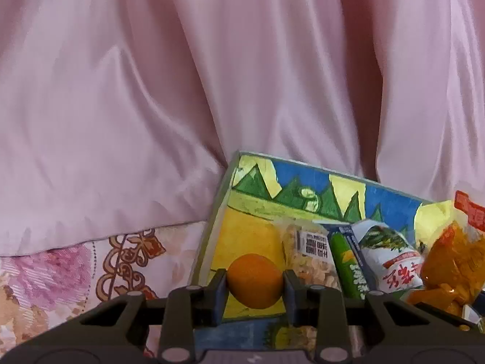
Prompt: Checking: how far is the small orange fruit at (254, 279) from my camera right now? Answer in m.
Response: About 0.130 m

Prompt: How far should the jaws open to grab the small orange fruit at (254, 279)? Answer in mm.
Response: About 30 mm

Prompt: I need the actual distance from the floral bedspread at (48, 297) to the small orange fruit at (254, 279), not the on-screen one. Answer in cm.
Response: About 15.2 cm

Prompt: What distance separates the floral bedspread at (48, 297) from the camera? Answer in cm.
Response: About 14.5 cm

